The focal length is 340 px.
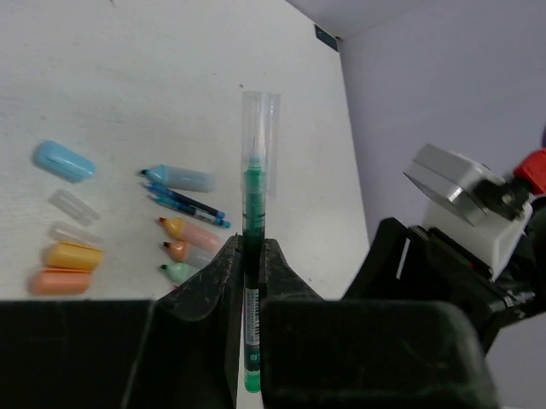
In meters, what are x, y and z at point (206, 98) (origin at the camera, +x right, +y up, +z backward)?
(-0.083, 0.150, -0.460)

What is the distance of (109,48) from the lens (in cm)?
35.9

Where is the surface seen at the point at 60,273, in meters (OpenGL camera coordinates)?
(-0.174, -0.056, -0.280)

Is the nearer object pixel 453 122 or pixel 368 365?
pixel 368 365

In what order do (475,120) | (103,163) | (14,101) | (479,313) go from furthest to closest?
(475,120), (103,163), (14,101), (479,313)

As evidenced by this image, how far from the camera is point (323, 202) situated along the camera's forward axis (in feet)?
2.206

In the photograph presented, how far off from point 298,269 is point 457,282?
39.6 centimetres

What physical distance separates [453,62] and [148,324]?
86.3 cm

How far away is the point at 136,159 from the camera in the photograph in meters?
0.368

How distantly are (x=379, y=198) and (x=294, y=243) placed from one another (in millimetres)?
362

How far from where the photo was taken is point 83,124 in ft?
1.075

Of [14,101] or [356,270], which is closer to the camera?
[14,101]

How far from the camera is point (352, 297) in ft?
0.809

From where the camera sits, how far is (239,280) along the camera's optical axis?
10.7 cm

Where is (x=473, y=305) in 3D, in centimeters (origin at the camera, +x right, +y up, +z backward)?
(11.2, -5.3, -17.9)

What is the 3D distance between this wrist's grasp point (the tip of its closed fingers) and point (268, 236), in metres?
0.376

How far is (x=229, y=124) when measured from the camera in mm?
489

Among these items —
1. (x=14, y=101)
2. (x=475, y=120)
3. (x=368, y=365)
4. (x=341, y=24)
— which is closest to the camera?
(x=368, y=365)

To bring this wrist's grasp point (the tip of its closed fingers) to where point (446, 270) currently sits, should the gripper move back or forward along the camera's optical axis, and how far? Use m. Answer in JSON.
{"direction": "forward", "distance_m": 0.051}

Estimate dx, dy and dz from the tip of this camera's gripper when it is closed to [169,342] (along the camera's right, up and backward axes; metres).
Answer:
(-0.008, -0.001, 0.105)

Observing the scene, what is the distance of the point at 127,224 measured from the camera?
350mm

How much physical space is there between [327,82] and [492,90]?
338 mm

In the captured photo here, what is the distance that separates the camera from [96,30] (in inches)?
13.78

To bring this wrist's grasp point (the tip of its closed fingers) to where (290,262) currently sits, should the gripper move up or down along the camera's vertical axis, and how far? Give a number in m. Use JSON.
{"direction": "down", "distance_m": 0.074}

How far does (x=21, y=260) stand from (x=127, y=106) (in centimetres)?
18.7

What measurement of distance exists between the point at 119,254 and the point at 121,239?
0.62 inches
